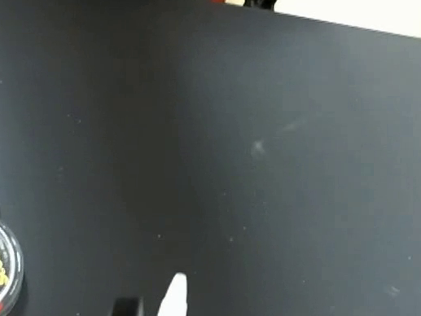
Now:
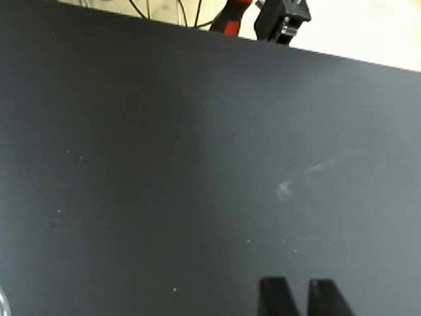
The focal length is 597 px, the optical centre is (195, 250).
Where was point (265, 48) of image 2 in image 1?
[250, 15]
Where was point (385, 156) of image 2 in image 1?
[354, 116]
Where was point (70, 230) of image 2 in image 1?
[71, 185]
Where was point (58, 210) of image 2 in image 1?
[60, 168]
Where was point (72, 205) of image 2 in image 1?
[73, 163]
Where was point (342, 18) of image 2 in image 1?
out of view
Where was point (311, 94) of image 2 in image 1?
[289, 58]
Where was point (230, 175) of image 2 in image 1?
[210, 135]
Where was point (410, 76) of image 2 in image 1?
[384, 37]
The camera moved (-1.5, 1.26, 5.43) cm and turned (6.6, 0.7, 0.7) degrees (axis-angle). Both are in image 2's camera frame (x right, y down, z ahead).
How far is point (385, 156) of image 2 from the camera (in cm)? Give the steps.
In image 1: (354, 116)
Lens distortion: small
Corrected for the turn = (354, 116) rotated by (-6.6, -0.7, -0.7) degrees = (342, 185)
Parallax in x = 342 − 385 = -43 px
Pixels from centre = 342 − 195 = 147 px
Depth = (focal length × move right − pixels from centre × move ahead) / parallax = (597 × (-1.5) − 147 × 5.43) / (-43) = (-895.5 − 798.21) / (-43) = -1693.71 / (-43) = 39.4 cm
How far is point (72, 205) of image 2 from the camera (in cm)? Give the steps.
In image 1: (73, 163)
Lens distortion: small
Corrected for the turn = (73, 163) rotated by (-6.6, -0.7, -0.7) degrees = (66, 234)
Parallax in y = 234 − 205 = 29 px
Pixels from centre = 234 − 250 = -16 px
Depth = (focal length × move down − pixels from centre × move ahead) / parallax = (597 × 1.26 − (-16) × 5.43) / 29 = (752.22 − (-86.88)) / 29 = 839.1 / 29 = 28.9 cm
